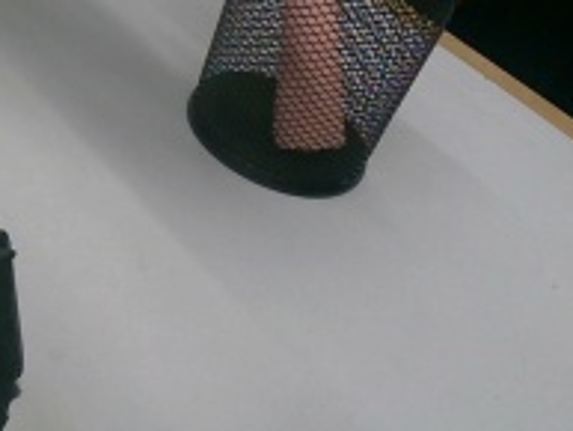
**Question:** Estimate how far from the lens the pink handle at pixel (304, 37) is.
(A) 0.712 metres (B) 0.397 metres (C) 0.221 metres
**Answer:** C

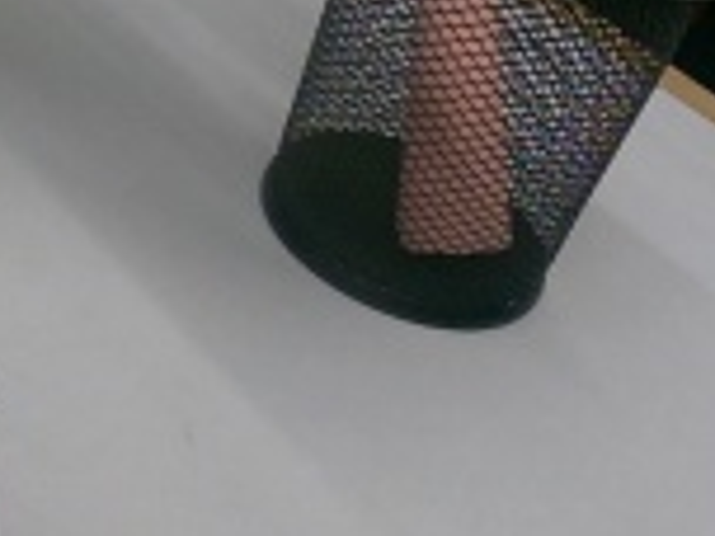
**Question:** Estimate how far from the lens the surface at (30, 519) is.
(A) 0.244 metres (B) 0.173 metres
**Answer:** B

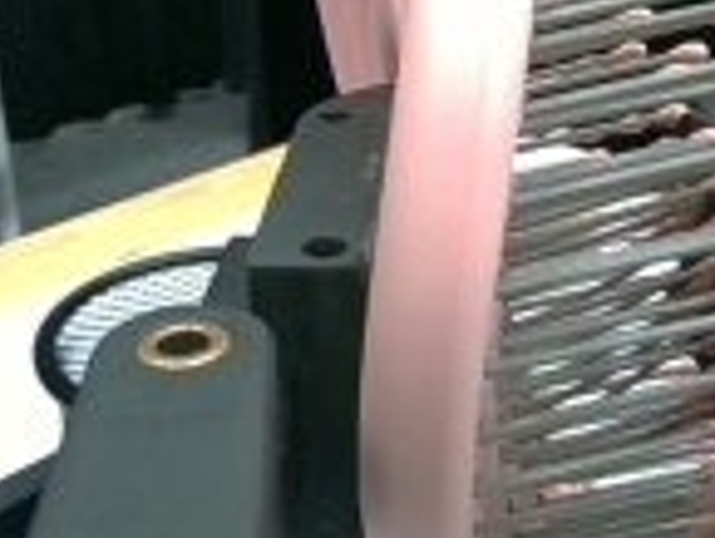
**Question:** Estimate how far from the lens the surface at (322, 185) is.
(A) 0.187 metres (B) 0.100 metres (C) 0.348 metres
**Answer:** B

